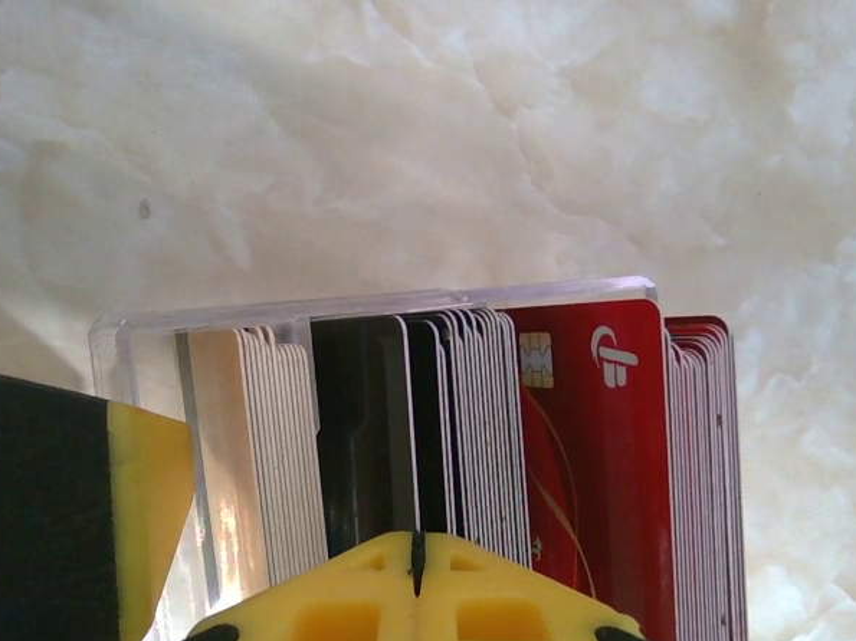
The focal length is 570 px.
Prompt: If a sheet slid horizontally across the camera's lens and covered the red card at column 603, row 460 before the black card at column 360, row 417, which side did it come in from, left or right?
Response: right

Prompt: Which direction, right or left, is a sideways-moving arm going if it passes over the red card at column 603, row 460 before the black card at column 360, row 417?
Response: left

